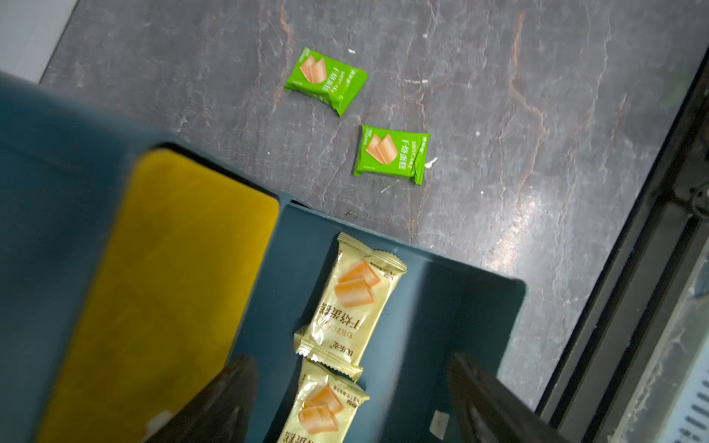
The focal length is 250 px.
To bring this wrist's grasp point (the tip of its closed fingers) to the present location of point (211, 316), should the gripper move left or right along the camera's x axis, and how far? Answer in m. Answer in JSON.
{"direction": "left", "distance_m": 0.052}

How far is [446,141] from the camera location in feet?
0.860

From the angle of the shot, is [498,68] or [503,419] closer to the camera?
[503,419]

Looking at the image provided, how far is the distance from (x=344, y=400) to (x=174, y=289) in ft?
0.476

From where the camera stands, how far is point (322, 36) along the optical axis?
0.288 metres

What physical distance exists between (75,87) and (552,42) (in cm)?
57.9

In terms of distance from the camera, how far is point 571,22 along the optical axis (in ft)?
0.832

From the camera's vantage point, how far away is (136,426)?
7.2cm

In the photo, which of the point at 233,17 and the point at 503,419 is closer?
the point at 503,419

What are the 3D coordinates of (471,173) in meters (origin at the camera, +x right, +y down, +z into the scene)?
(0.124, -0.050, 0.257)

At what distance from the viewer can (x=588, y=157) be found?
9.60 inches

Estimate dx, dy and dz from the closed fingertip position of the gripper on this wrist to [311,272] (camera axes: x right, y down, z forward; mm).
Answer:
(-32, -15, 96)

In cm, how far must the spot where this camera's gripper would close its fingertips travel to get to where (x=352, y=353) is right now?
8.1

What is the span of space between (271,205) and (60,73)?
18.17 inches

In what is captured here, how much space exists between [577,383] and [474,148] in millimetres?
233

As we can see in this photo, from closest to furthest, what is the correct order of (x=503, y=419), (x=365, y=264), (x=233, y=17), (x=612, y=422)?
(x=503, y=419)
(x=365, y=264)
(x=612, y=422)
(x=233, y=17)

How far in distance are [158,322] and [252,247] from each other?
0.132ft

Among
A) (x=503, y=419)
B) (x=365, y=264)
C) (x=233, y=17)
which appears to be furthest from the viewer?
(x=233, y=17)

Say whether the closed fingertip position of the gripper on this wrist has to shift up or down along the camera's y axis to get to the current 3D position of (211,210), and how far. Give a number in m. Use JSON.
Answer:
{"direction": "up", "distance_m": 0.054}

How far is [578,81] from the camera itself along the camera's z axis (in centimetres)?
24.9

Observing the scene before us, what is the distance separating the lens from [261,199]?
97mm

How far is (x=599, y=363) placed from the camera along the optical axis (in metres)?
0.231

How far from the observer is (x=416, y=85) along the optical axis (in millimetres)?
270

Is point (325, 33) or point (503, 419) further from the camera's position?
point (325, 33)

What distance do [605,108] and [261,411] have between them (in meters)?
0.407

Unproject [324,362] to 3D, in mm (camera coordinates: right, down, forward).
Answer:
(-19, 91, 174)

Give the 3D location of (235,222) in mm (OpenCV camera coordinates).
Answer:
(-41, -1, 87)
